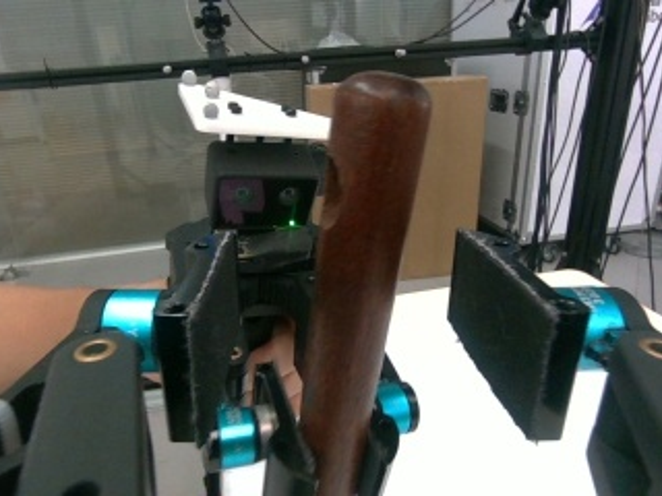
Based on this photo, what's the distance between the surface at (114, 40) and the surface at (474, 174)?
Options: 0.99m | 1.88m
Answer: 1.88m
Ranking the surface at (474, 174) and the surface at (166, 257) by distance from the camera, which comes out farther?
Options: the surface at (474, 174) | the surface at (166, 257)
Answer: the surface at (166, 257)
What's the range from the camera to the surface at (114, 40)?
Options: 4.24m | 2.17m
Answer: 2.17m
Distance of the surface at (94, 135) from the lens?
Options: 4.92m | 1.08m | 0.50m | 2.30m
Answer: 2.30m
